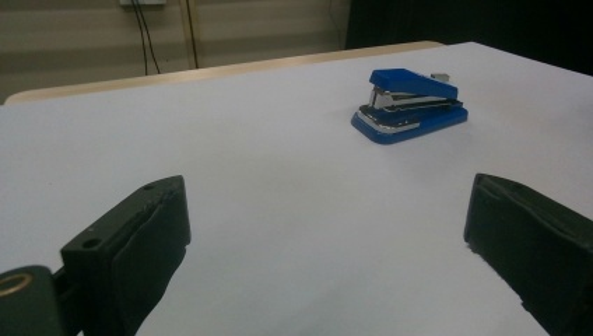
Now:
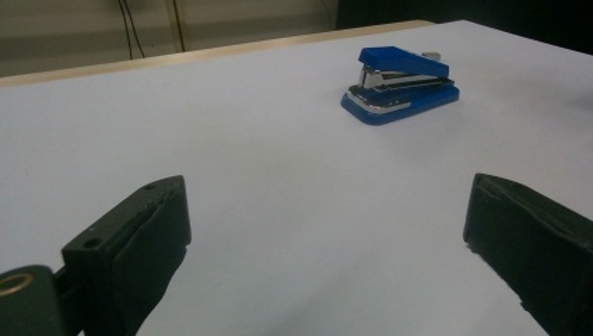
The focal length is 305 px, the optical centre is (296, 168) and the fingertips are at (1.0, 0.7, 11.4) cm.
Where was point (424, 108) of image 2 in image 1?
[433, 128]
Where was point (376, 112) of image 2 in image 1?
[386, 132]
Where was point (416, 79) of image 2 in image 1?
[425, 100]
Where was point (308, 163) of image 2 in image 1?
[318, 179]
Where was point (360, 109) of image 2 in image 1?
[370, 129]
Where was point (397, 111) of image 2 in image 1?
[407, 130]
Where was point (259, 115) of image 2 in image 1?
[270, 132]
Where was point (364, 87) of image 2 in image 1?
[374, 107]
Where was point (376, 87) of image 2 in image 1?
[386, 107]
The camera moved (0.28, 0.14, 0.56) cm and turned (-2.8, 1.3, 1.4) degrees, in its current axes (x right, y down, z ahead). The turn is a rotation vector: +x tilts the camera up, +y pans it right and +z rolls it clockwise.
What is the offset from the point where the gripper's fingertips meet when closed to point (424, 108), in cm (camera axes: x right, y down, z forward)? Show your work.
Match in image 1: (433, 128)
Lens distortion: small
Corrected for the turn = (433, 128) rotated by (2.8, -1.3, -1.4) degrees = (425, 110)
Shift in y = 110 - 108 = 2 px, too small to triangulate
Depth ≈ 31.2 cm
Right of the camera = (x - centre x) × depth / focal length = (424 - 296) × 31.2 / 305 = 13.1 cm
Down from the camera = (y - centre y) × depth / focal length = (108 - 168) × 31.2 / 305 = -6.1 cm
From the fingertips = (right, down, depth) - fingertips = (13.1, -6.1, 31.2) - (1.0, 0.7, 11.4) = (12.1, -6.8, 19.8) cm
Would the fingertips close on that exact spot? no
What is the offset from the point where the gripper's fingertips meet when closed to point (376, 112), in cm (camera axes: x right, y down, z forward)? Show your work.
Match in image 1: (386, 132)
Lens distortion: small
Corrected for the turn = (386, 132) rotated by (2.8, -1.3, -1.4) degrees = (378, 115)
Shift in y = 115 - 112 = 3 px, too small to triangulate
Depth ≈ 28.6 cm
Right of the camera = (x - centre x) × depth / focal length = (376 - 296) × 28.6 / 305 = 7.5 cm
Down from the camera = (y - centre y) × depth / focal length = (112 - 168) × 28.6 / 305 = -5.3 cm
From the fingertips = (right, down, depth) - fingertips = (7.5, -5.3, 28.6) - (1.0, 0.7, 11.4) = (6.5, -6.0, 17.2) cm
Would the fingertips close on that exact spot? no
